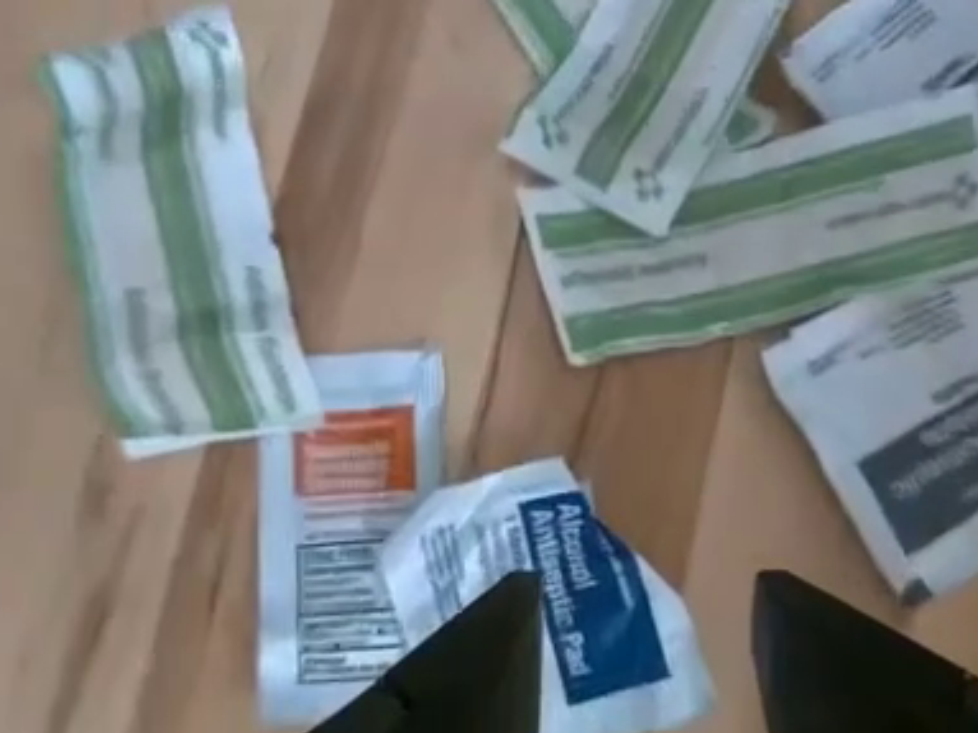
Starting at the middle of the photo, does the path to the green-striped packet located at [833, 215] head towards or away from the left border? away from
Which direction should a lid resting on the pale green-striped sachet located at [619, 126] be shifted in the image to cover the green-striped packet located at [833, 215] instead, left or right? right
